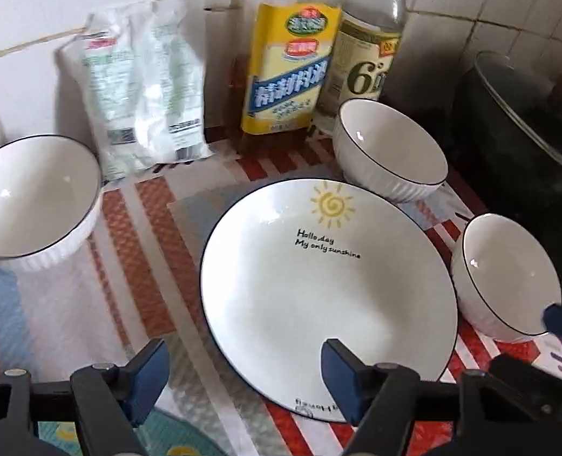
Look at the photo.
what depth is the spot at pixel column 438, row 63 at
20.7 inches
how far away is the spot at pixel column 494, row 308 from the camera in this shot
12.6 inches
How far is the spot at pixel column 438, row 63 away from the spot at pixel column 487, row 315?
15.8 inches
How far back from the lens is the spot at pixel column 153, row 158?
13.0 inches
Can you see whether the spot at pixel column 26, row 77 or the spot at pixel column 357, row 127 is farther from the camera?
The spot at pixel column 357, row 127
What's the camera depth reading for the spot at pixel column 487, row 315?
10.8 inches
What is the depth value of the spot at pixel column 224, row 83?
14.6 inches
